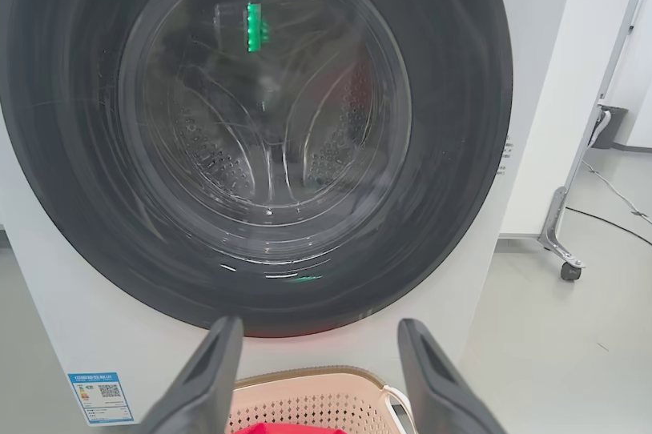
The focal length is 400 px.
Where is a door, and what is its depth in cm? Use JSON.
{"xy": [254, 144], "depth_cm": 46.2}
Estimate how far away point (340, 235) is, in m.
0.489
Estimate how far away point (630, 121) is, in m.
3.014
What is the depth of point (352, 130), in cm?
45.2
